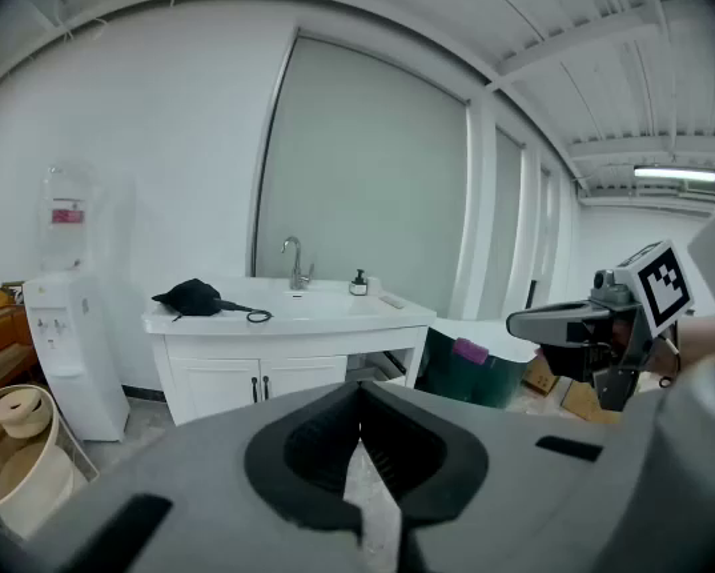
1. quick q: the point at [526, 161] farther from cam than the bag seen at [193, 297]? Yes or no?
Yes
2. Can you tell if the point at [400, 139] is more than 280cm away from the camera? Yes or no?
No
